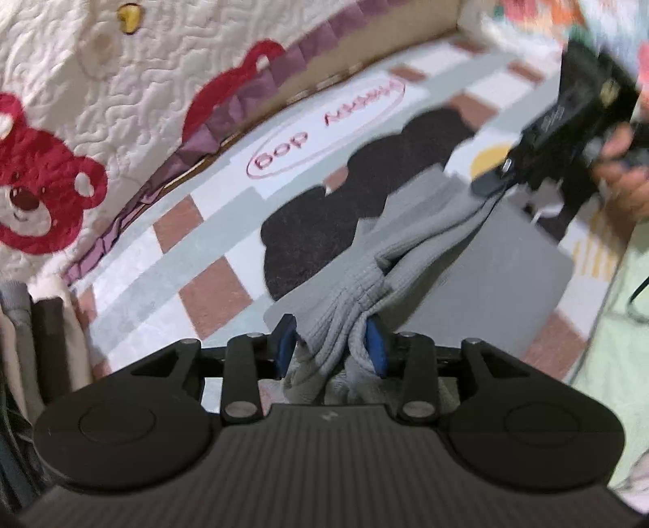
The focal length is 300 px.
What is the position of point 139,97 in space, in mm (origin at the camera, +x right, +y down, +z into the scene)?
(-235, -194, 293)

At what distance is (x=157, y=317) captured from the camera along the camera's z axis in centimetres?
30.0

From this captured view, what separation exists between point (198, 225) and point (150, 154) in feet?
0.43

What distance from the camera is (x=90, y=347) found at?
29.7cm

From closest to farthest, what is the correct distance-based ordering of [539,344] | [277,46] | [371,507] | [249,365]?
[371,507] → [249,365] → [539,344] → [277,46]

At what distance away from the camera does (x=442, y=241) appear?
7.94 inches

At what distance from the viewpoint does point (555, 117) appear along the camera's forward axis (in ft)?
0.55

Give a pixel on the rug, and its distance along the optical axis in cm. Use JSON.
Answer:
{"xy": [211, 293], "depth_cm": 30.2}

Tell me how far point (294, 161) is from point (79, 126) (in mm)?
293

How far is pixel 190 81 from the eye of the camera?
32.2 centimetres

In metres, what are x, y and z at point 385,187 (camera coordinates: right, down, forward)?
(0.065, -0.070, 0.322)

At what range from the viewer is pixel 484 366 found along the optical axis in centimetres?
7.7

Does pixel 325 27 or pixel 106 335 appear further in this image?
pixel 325 27

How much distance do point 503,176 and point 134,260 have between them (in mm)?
432

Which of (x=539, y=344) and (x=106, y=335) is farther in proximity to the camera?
(x=106, y=335)

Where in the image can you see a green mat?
(609,366)

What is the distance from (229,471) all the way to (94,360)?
1.259 ft

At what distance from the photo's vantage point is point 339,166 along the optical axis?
1.150 feet

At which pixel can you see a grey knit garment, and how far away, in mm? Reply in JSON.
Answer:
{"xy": [499, 264], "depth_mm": 203}

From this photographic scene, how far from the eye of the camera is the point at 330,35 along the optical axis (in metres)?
0.38
